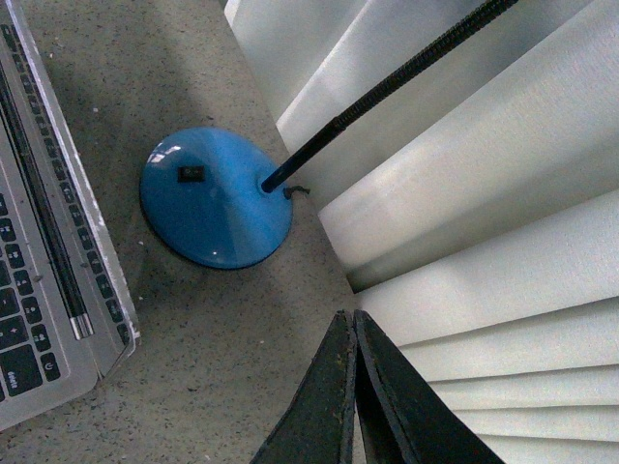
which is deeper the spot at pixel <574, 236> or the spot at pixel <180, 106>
The spot at pixel <180, 106>
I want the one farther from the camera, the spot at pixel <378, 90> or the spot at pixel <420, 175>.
The spot at pixel <420, 175>
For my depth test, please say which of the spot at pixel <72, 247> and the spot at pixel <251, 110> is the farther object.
The spot at pixel <251, 110>
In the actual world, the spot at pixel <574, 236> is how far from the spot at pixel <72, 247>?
0.334 m
